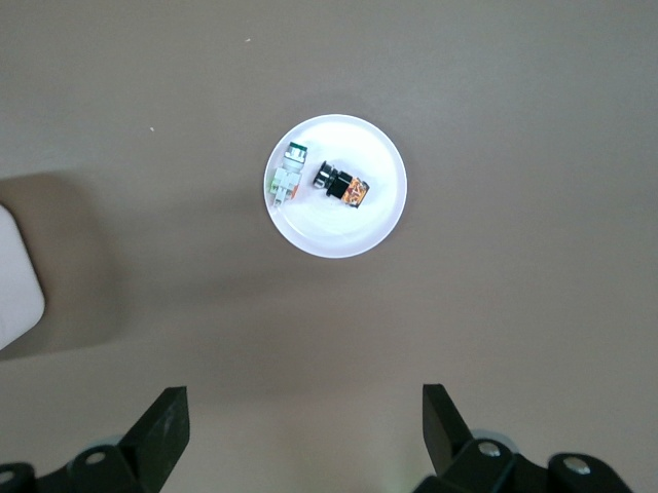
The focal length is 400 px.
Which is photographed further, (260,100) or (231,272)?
(231,272)

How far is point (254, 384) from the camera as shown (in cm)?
60.8

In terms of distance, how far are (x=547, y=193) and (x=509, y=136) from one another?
3.76 inches

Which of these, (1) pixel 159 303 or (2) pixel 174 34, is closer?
(2) pixel 174 34

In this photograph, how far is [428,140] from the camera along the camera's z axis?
52.0cm

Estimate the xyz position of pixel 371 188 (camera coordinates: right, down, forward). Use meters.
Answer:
(0.054, -0.080, 0.533)

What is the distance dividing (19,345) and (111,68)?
435mm

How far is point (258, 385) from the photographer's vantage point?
0.61m

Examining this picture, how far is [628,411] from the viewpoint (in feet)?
2.01

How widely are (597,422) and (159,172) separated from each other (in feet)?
2.47

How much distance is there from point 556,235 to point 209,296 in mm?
497

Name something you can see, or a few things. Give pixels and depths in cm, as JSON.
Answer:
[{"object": "pink plate", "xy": [360, 231], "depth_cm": 54.6}]

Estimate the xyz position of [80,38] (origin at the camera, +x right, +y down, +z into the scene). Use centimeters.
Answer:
(-31.5, -26.3, 49.4)

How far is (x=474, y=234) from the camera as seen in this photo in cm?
54.8

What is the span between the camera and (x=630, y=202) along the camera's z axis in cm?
53.5

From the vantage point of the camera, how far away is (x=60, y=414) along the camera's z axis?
2.051 ft

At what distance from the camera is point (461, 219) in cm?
54.4

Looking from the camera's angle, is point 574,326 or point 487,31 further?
point 574,326
